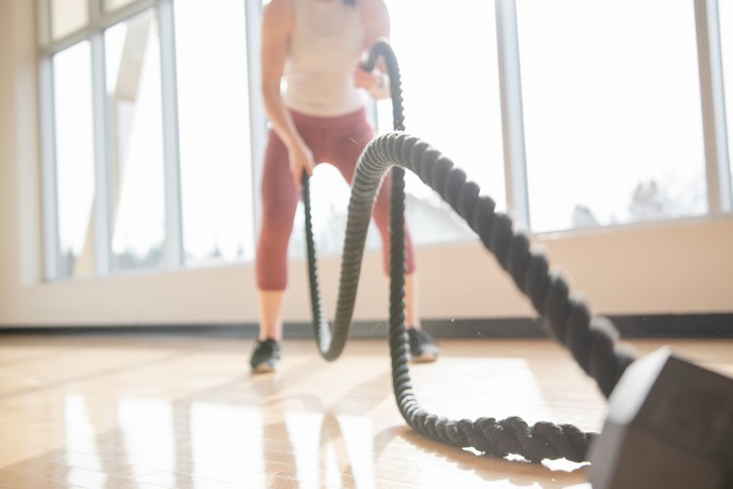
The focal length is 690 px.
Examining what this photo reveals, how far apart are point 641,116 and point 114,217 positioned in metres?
4.02

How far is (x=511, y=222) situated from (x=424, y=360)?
160 cm

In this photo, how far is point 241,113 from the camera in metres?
4.45

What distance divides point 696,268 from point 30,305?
16.2 feet

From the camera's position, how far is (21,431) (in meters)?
1.46

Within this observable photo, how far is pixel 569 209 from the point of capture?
3.09 meters

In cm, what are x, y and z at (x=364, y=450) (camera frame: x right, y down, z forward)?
(0, 33, 111)

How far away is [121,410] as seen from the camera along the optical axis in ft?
5.46

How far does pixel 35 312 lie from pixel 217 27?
2727 mm

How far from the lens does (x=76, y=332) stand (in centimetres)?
523

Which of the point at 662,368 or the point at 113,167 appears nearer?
the point at 662,368

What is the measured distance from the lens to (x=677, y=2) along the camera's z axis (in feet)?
9.19

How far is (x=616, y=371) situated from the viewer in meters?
0.54

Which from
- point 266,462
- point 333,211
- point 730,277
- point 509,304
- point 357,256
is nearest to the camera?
point 266,462

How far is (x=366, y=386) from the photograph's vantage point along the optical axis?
1.81 m

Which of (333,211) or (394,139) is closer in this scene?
(394,139)

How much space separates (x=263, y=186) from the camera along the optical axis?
2180 millimetres

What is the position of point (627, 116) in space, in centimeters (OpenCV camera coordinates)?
(112, -55, 296)

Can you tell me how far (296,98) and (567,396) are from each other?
1.19 meters

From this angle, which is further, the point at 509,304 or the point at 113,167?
the point at 113,167

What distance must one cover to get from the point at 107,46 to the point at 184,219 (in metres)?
1.76

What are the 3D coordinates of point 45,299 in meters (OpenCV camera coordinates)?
(-2.53, 0.44, 5.43)

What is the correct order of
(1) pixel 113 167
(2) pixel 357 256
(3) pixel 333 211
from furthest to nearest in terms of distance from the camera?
(1) pixel 113 167 → (3) pixel 333 211 → (2) pixel 357 256
